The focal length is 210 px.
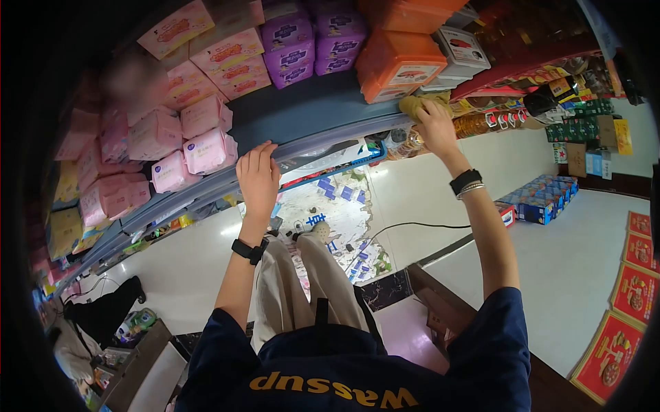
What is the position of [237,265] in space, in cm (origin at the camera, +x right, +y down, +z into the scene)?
(-18.2, 8.9, 31.7)

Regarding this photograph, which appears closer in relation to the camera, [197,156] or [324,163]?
[197,156]

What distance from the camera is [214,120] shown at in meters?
0.280

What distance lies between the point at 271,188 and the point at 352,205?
0.951 metres

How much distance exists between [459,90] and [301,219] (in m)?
1.056

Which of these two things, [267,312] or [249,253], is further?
[267,312]

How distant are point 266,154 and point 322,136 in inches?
4.87

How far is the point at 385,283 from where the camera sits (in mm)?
1395

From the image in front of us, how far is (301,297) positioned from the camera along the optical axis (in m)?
0.640

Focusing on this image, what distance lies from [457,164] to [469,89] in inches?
8.35

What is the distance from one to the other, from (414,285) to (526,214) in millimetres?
1080

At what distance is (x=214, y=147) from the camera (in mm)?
281

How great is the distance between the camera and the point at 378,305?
1431mm

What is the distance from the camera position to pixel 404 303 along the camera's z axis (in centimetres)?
144.1

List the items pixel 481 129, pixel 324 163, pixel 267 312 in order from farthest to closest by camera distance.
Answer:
pixel 481 129
pixel 324 163
pixel 267 312

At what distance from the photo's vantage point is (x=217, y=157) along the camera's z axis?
0.948ft

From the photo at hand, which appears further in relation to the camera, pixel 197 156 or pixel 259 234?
pixel 259 234

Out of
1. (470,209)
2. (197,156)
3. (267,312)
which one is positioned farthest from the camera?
(267,312)

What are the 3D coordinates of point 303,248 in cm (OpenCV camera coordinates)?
(-20.7, 18.2, 105.6)

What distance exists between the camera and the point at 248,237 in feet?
1.150

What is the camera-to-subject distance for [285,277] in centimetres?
74.0

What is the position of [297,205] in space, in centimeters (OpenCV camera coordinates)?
(-27.7, -3.9, 122.2)

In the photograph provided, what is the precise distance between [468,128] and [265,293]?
52.88 inches
